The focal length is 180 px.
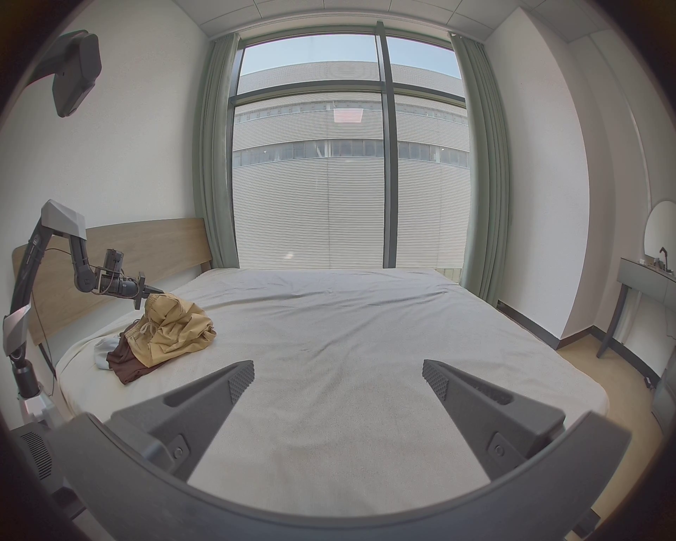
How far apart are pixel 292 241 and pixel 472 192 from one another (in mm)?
1609

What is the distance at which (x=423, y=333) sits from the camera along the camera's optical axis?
59.4 centimetres

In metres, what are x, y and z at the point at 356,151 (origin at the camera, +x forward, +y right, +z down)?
(1.392, 0.164, -1.017)

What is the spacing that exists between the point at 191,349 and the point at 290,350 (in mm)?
350

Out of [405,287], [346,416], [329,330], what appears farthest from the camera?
[405,287]

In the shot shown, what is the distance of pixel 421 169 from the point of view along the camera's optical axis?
1.32 meters

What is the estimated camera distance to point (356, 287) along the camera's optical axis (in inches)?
41.96

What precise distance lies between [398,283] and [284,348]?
817mm

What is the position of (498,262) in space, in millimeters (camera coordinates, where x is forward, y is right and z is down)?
(1275, 1412, -73)

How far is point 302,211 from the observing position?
1517 millimetres

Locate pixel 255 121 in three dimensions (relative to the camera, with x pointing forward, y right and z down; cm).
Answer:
(130.6, -76.0, -137.8)

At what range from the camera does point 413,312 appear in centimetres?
74.7

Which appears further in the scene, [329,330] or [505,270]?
[505,270]

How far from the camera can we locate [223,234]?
1.41 metres

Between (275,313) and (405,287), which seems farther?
(405,287)

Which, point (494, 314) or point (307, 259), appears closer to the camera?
point (494, 314)

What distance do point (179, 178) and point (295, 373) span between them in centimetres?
171.8

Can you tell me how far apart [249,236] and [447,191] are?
181.4 cm

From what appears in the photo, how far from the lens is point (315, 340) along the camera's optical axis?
58.6 centimetres

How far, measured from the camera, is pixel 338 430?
0.941 ft

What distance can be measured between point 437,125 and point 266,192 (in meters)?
1.64

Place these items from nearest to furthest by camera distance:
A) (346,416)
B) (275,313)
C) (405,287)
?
1. (346,416)
2. (275,313)
3. (405,287)

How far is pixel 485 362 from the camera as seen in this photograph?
40.7cm
